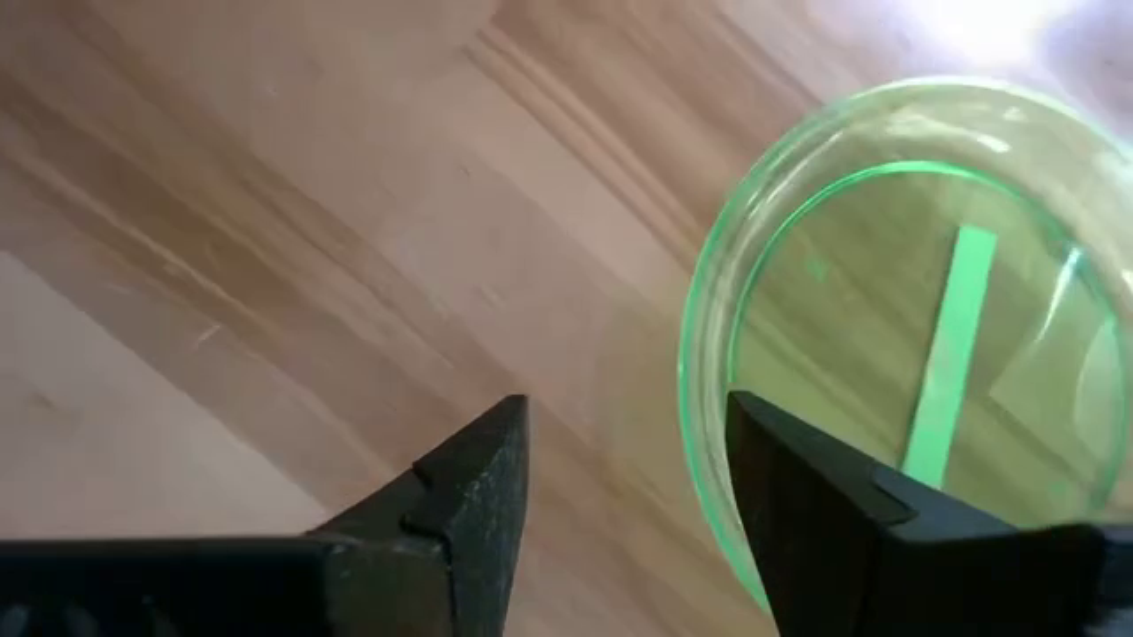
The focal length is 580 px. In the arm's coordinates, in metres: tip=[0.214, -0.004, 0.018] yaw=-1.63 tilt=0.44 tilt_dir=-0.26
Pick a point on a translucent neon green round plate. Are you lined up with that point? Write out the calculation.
Translucent neon green round plate: at (910, 303)
Where the gripper would land: (605, 402)
Gap right in the image: about 0.086 m
Gap up in the image: about 0.027 m
Image right, in the arm's axes = (cos(yaw), sin(yaw)) = (cos(-1.63), sin(-1.63)) = (-0.059, -0.998)
Image up, in the arm's axes = (-sin(yaw), cos(yaw)) = (0.998, -0.059)
Move = gap right * image right + gap up * image up = 0.086 * (-0.059, -0.998) + 0.027 * (0.998, -0.059) = (0.022, -0.087) m
Goal = tip + move = (0.214, -0.004) + (0.022, -0.087) = (0.236, -0.091) m
Distance to move = sqrt(0.022^2 + (-0.087)^2) = 0.090 m
Lined up (within 0.02 m)? 0.090 >= 0.02, so no
